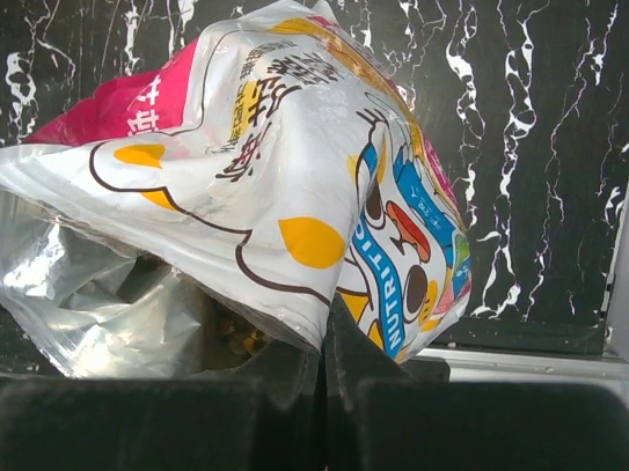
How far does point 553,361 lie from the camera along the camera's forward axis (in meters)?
0.454

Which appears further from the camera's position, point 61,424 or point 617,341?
point 617,341

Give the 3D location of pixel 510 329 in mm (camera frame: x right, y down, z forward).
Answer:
(197, 94, 448)

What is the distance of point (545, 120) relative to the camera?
0.413 meters

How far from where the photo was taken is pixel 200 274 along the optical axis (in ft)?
0.371

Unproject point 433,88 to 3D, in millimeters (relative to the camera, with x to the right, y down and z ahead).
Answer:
(108, -133, 409)

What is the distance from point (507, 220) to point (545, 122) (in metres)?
0.096

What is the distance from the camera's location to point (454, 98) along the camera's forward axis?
0.410 metres

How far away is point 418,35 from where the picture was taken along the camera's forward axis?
0.401m

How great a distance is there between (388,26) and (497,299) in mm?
276

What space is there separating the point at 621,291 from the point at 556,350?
3.41 inches

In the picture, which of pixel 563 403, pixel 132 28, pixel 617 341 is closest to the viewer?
pixel 563 403

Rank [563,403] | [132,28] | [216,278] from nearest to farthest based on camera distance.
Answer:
[563,403]
[216,278]
[132,28]

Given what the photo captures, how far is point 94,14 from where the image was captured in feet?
1.304

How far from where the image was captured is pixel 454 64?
40.5 centimetres

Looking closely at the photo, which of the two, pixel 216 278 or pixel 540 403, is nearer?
pixel 540 403

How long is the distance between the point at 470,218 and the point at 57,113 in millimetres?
389

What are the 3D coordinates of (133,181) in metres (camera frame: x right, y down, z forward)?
(-0.054, -0.016, 0.137)

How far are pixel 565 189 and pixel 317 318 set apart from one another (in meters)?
0.401

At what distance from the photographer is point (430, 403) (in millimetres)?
32

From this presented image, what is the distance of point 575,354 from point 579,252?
11.0 centimetres

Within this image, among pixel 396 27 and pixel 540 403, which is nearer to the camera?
pixel 540 403

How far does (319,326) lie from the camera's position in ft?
0.349
